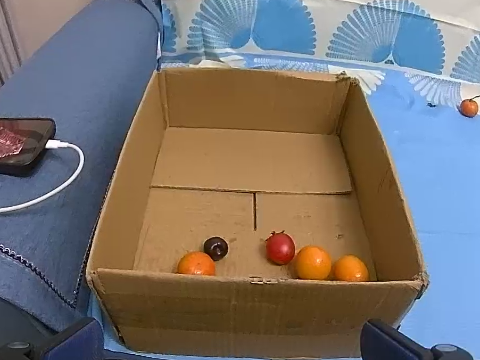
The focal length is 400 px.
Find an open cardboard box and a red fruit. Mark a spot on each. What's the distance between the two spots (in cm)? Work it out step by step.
Open cardboard box: pixel (117, 211), depth ≈ 37.6 cm
Red fruit: pixel (280, 247), depth ≈ 41.5 cm
Difference across the image ≈ 16.6 cm
Depth difference = 41.5 - 37.6 = 3.9 cm
Straight-line distance = sqrt(difference across the image^2 + depth difference^2) = sqrt(16.6^2 + 3.9^2) = 17.1 cm
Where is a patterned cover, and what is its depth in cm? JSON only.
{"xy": [352, 3], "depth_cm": 68.6}
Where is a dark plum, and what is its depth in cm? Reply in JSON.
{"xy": [216, 247], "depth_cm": 41.8}
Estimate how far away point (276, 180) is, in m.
0.518
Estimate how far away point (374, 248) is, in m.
0.426
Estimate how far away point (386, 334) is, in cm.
11.6
